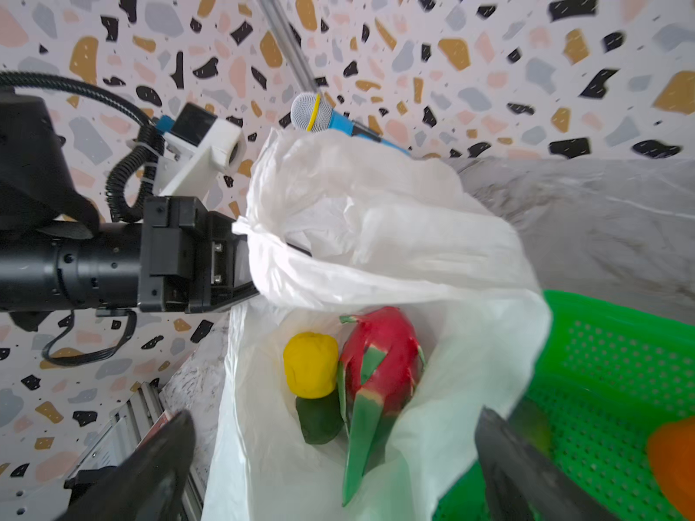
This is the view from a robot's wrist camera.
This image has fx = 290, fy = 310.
Q1. Tell me if point (600,252) is farther away than point (394,22).
A1. No

Q2. How far away does the green basket at pixel (647,361) sit from the point where this was shot (inches)? Use a full sentence.
A2. Seen from the camera, the green basket at pixel (647,361) lies at a depth of 9.8 inches.

Q3. Is point (559,266) farther from the camera than point (11,133), or is it the other way around? Use a full sentence.
A3. When point (559,266) and point (11,133) are compared by camera distance, the farther is point (559,266).

